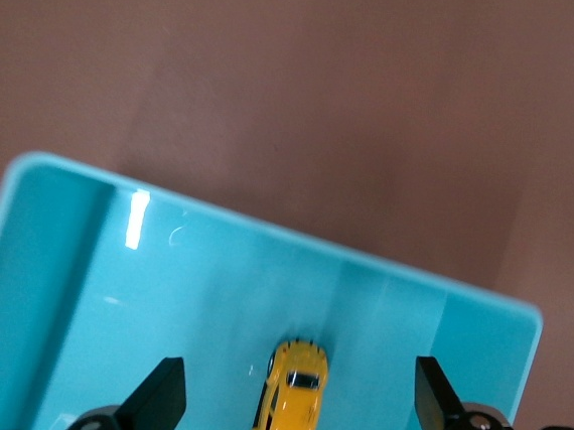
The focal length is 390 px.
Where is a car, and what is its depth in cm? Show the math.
Pixel: (289, 399)
Endpoints: (261, 393), (320, 409)
Apparent size = √((320 - 261)² + (409 - 393)²) = 61 px
True size ≈ 4.7 cm
Distance = focal length × true size / apparent size = 390 × 4.7 / 61 = 30.0 cm
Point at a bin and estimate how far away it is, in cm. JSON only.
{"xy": [60, 274], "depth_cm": 25.7}
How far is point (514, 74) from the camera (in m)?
0.35
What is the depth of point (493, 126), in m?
0.35
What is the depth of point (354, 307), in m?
0.33
